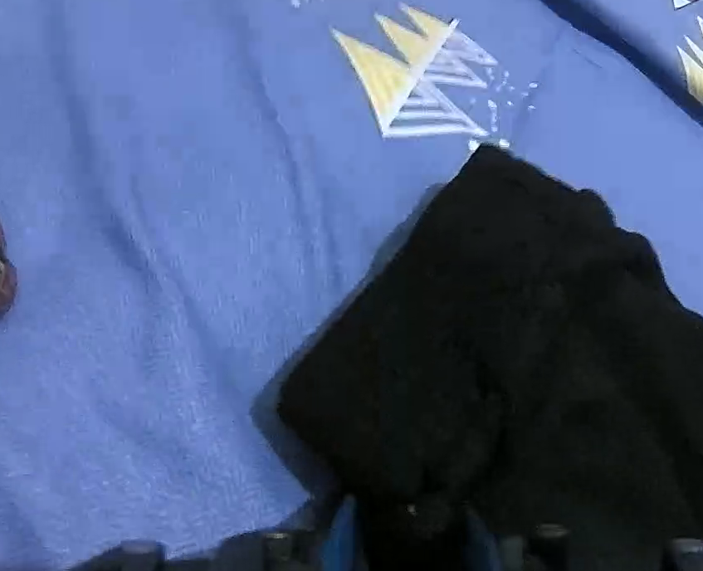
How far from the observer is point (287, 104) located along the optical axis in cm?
24.2

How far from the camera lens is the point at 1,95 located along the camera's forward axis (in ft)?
0.651

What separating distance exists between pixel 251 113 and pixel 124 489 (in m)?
0.148

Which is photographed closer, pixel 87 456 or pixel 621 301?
pixel 87 456

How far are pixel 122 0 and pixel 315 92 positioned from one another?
4.06 inches

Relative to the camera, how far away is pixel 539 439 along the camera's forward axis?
15.1 cm

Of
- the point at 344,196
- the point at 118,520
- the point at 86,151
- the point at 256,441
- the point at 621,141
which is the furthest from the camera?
the point at 621,141

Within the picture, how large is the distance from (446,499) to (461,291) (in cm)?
6.1

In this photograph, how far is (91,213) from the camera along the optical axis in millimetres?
183

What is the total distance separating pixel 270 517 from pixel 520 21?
1.254 ft

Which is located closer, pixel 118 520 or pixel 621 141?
pixel 118 520

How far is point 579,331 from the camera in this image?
172mm

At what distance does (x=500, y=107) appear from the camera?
1.028 ft

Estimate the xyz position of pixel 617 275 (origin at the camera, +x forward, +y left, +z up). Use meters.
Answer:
(0.179, -0.082, 0.004)

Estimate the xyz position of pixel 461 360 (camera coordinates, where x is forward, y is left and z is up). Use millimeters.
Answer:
(159, -29, -19)

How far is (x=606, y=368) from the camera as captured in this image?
0.168 meters

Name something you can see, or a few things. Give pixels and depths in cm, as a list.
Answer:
- blue bedsheet (105, 188): 18.9 cm

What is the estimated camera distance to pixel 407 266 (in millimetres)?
176
